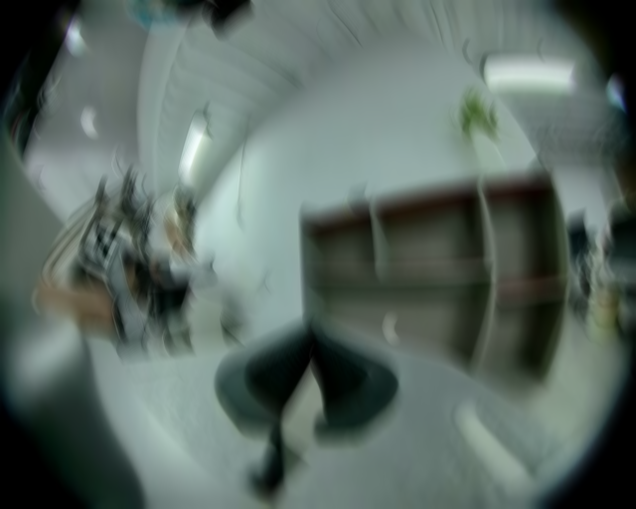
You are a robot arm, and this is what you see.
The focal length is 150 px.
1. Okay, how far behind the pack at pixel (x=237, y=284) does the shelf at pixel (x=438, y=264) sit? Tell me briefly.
Close to 20.0 cm.
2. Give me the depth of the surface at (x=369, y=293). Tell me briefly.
I'd estimate 56.6 cm.
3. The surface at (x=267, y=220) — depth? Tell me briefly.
101.5 cm.
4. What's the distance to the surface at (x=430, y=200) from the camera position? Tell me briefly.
It's about 37.1 cm away.
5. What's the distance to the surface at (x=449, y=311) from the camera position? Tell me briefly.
That's 38.4 cm.
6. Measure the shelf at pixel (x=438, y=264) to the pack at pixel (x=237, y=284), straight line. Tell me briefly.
56.0 cm
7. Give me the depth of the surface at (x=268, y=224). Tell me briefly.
That's 100.5 cm.
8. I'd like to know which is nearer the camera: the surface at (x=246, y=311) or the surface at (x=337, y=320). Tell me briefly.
The surface at (x=337, y=320) is in front.
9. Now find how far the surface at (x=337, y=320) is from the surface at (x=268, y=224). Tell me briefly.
~75.6 cm
